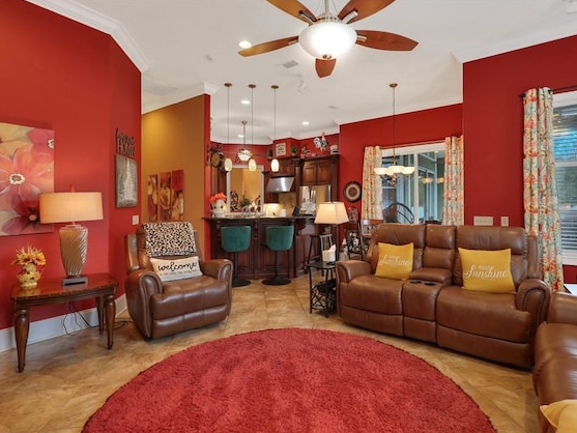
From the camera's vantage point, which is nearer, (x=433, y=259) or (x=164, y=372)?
(x=164, y=372)

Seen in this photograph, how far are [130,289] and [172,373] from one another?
1063 mm

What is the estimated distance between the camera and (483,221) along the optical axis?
3945mm

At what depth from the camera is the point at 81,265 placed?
9.70 feet

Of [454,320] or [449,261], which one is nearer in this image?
[454,320]

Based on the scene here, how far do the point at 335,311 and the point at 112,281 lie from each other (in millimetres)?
2423

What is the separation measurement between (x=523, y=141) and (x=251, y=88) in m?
4.08

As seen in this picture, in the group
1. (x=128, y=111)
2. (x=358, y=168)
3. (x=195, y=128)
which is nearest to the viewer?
(x=128, y=111)

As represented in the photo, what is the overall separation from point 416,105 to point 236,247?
14.3 ft

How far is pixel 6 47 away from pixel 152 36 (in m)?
1.42

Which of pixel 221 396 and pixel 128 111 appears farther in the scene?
pixel 128 111

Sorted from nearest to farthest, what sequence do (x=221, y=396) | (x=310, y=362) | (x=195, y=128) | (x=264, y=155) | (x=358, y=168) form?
(x=221, y=396)
(x=310, y=362)
(x=195, y=128)
(x=358, y=168)
(x=264, y=155)

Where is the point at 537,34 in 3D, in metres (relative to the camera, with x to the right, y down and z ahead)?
(2.82, -2.06, 3.51)

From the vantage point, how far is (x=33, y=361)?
275 cm

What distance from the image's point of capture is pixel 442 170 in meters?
6.19

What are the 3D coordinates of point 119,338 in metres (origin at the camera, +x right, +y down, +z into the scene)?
(-1.66, 1.20, 3.20)

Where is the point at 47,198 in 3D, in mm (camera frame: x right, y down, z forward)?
(-2066, -155, 2819)

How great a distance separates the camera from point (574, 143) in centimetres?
356

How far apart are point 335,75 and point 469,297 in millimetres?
3659

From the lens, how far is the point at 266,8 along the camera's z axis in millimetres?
3229

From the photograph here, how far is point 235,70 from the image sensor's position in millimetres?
4762

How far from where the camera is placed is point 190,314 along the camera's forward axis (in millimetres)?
3217

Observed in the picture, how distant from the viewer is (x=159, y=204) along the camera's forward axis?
6221 mm
